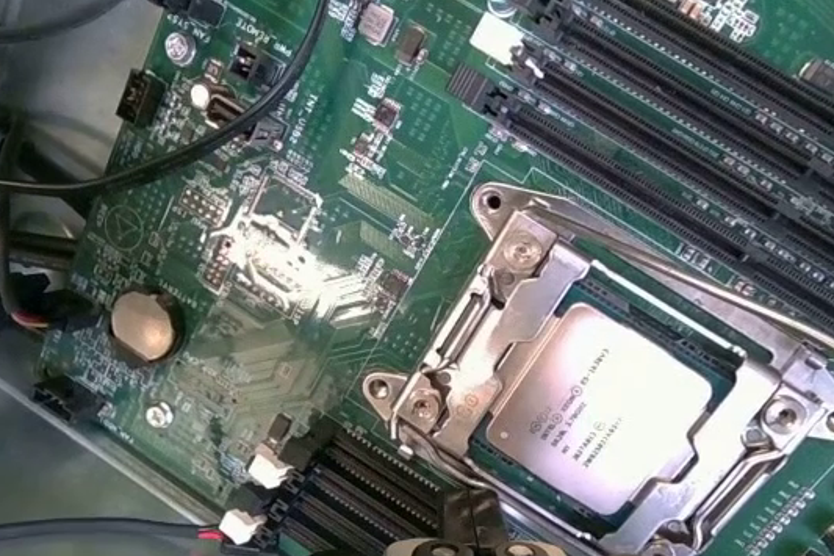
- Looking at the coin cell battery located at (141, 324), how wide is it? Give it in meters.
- 0.021 meters
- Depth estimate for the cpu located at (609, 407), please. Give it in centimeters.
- 14.4 centimeters
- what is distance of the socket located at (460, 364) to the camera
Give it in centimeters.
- 15.2 centimeters
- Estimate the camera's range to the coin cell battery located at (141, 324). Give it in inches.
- 6.8 inches
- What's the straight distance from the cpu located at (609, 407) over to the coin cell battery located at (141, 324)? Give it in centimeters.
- 12.7 centimeters
